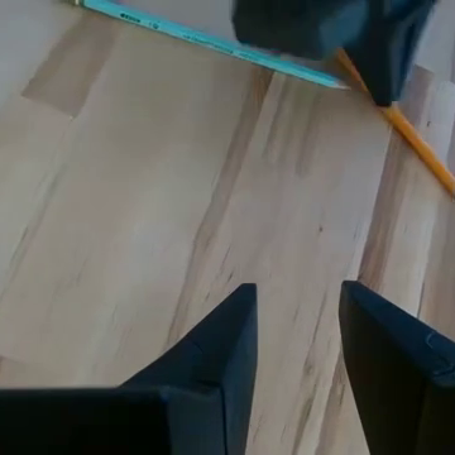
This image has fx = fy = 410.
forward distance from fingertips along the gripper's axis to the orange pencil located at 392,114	18.7 centimetres
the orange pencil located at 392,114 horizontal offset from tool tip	right by 8.0 centimetres
